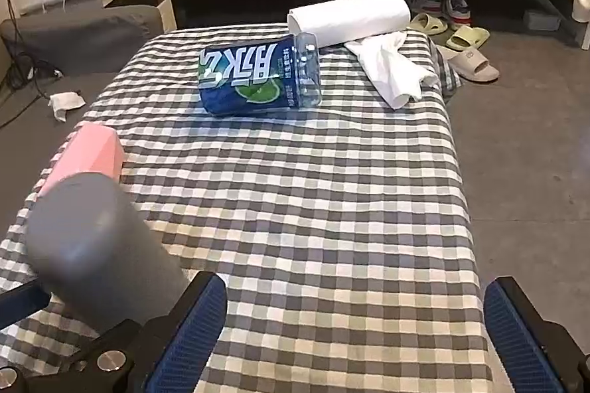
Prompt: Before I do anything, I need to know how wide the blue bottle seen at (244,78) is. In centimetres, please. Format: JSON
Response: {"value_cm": 6.4}

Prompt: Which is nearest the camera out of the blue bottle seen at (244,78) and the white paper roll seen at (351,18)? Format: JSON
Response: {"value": "blue bottle"}

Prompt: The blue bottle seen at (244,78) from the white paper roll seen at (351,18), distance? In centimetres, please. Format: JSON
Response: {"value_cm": 17.4}

